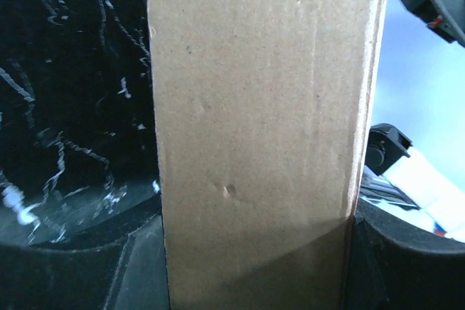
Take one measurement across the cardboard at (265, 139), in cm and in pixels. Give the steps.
True size ≈ 5.8 cm
Edges: (157, 139), (365, 139)
Size in the image = 365 - 157 = 208 px
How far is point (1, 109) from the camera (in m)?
0.170
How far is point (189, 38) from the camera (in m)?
0.078
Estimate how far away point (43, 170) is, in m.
0.193
